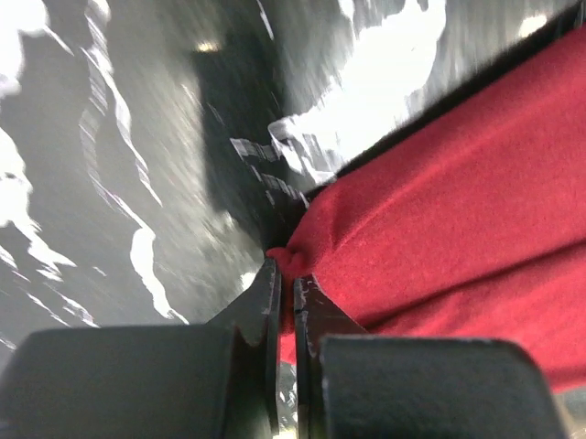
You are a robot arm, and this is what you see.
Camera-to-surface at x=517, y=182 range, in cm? 13.0 cm
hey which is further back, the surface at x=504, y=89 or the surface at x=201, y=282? The surface at x=201, y=282
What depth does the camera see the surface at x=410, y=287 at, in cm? 15.8 cm
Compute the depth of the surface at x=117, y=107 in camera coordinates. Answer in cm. 11.0 cm
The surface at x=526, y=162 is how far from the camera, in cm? 12.5 cm
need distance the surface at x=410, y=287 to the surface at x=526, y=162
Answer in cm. 6.7 cm
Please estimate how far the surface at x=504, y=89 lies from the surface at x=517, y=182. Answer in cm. 3.7 cm
